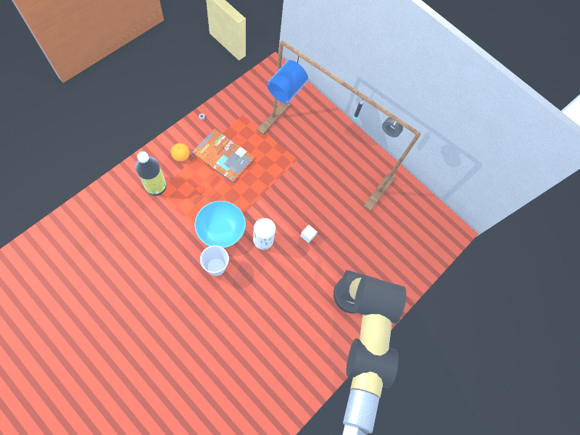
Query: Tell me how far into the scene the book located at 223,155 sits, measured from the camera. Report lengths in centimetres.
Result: 155 cm
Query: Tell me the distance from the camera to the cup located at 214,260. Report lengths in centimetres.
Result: 142 cm
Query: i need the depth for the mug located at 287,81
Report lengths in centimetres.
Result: 128 cm
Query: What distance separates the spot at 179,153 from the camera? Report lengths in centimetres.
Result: 149 cm
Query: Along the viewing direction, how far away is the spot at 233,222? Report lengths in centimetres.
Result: 147 cm
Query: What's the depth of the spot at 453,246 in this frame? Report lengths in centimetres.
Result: 152 cm
